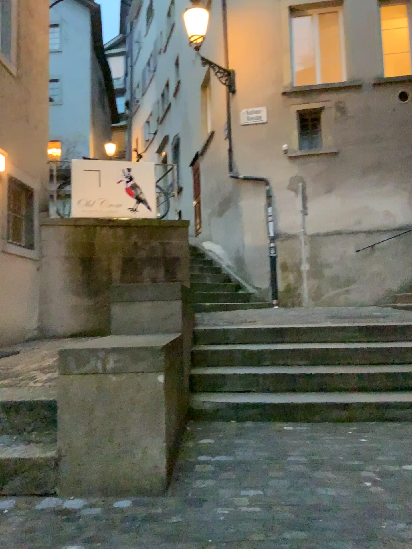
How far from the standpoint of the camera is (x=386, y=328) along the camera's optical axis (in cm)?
402

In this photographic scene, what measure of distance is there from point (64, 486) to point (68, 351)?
1.94ft

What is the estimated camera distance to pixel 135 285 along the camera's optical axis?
320cm

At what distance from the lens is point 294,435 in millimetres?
2824

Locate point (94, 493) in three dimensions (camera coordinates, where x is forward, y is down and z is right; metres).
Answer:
(2.01, 0.99, -0.49)

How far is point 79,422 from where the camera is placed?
81.5 inches

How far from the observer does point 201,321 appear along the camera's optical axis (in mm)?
4602

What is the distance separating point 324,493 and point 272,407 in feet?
4.22

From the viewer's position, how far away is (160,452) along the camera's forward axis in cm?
206

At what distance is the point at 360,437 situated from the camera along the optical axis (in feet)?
9.00

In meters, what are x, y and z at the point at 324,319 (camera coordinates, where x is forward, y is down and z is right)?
(4.28, 0.48, 1.12)

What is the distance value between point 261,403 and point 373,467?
112cm

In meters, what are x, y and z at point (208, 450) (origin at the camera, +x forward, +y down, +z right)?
(2.59, 1.03, 0.02)

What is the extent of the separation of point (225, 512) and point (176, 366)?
101 cm

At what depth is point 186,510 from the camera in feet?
6.11

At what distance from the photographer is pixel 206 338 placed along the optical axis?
427 cm

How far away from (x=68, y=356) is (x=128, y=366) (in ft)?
0.96

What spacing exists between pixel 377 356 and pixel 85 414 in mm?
2519
